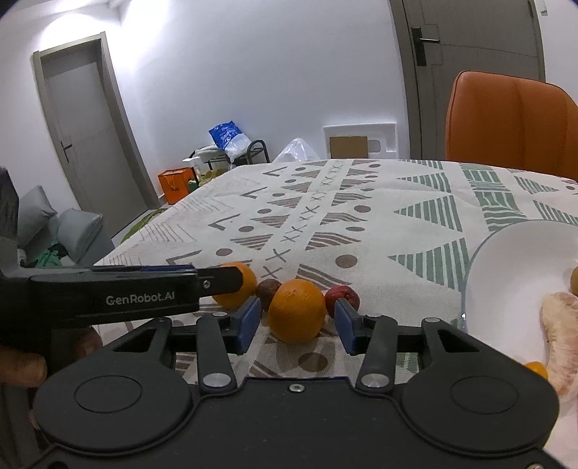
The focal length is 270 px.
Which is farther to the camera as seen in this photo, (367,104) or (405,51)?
(367,104)

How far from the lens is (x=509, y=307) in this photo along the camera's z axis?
14.2 cm

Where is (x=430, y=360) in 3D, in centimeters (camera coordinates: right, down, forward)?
(3.7, 3.4, 6.3)

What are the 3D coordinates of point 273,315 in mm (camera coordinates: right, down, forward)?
(-15, 50, 169)

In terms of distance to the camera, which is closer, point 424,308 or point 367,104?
point 424,308

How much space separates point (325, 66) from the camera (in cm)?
139.7

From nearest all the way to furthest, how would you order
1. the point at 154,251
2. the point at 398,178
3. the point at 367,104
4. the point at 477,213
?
the point at 477,213 < the point at 154,251 < the point at 398,178 < the point at 367,104

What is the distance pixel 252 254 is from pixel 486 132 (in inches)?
22.97

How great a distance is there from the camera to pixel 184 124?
6.823 ft

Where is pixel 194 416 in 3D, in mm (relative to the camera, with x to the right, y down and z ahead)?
(-21, 36, 43)

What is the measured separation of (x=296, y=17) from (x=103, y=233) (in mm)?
1758

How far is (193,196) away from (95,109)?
250.5 centimetres

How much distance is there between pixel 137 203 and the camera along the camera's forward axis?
2492mm

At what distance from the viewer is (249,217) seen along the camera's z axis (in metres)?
0.345

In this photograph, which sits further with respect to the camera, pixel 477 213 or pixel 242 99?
pixel 242 99

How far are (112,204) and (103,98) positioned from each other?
110.0 centimetres

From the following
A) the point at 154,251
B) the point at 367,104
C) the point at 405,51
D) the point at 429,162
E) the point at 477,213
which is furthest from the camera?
the point at 367,104

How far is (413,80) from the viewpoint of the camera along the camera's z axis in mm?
1235

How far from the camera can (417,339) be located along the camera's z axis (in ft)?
0.276

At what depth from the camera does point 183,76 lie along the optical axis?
1.788 metres

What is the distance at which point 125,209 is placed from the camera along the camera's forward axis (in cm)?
237.0

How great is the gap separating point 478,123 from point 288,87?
1399 mm

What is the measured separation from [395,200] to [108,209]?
2.733m
